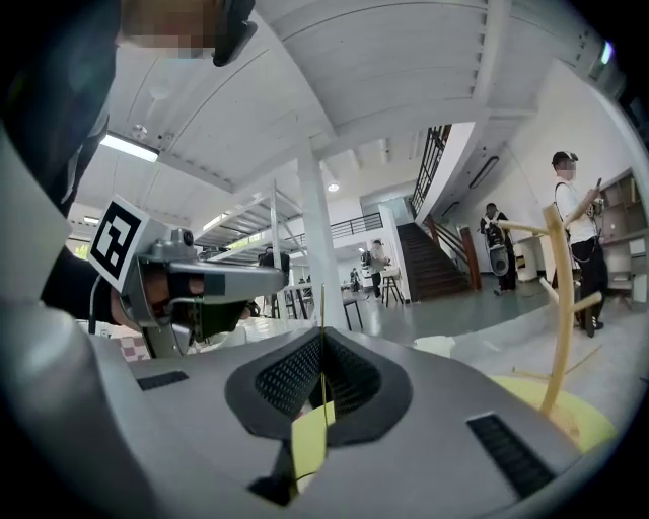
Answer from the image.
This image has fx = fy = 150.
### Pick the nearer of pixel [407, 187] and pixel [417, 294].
pixel [417, 294]

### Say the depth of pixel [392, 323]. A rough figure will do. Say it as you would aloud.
two hundred three centimetres

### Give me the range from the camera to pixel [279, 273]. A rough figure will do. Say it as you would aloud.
fifteen centimetres

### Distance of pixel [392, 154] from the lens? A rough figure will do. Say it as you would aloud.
six hundred centimetres

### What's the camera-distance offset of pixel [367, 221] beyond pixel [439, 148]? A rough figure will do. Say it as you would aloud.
four hundred forty-eight centimetres

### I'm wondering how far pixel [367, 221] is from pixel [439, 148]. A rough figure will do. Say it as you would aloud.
four hundred sixty-one centimetres

